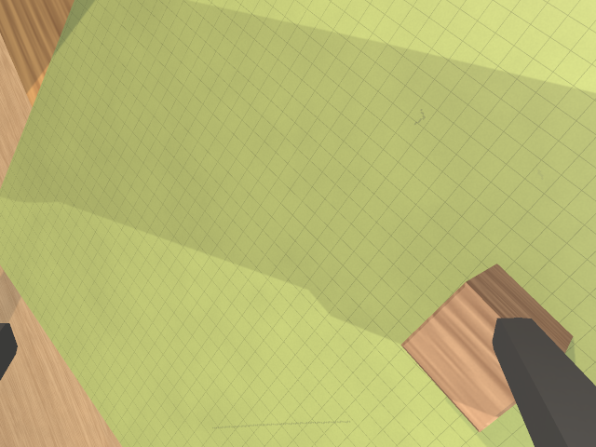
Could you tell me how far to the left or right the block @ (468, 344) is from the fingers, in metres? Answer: right: 0.063
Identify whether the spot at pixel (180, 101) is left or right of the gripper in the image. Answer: left
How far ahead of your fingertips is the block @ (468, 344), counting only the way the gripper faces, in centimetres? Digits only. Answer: 3.7
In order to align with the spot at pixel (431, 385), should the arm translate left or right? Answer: right
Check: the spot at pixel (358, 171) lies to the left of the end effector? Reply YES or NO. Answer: NO
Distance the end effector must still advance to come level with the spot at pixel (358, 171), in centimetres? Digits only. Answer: 12.3
